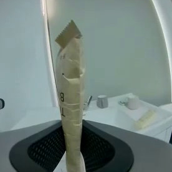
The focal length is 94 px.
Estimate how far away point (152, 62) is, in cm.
95.0
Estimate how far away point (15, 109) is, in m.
0.82
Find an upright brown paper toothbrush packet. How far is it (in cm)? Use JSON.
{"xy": [70, 105], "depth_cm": 7.7}
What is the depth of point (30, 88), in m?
0.81
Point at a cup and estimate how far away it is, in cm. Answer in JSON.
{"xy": [102, 101], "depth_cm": 71.5}
